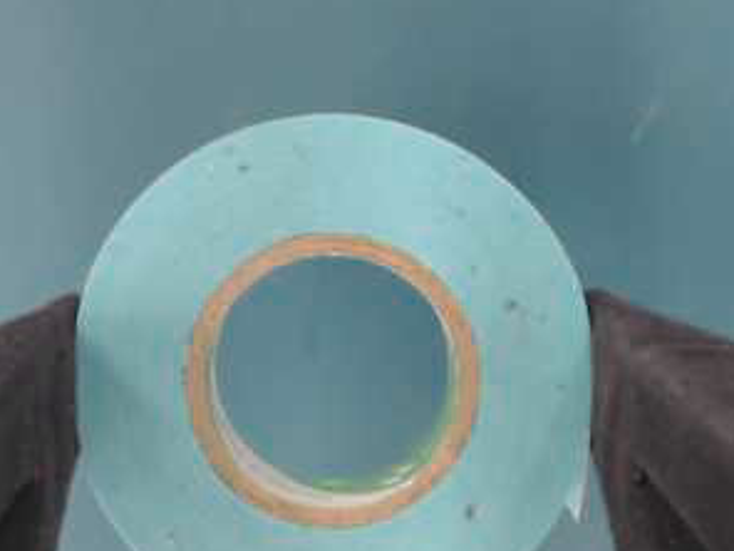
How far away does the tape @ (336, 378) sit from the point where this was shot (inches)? 8.5 inches
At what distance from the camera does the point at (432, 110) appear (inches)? 8.4 inches
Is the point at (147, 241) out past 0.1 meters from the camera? yes
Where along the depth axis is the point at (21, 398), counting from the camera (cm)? 12.5 centimeters
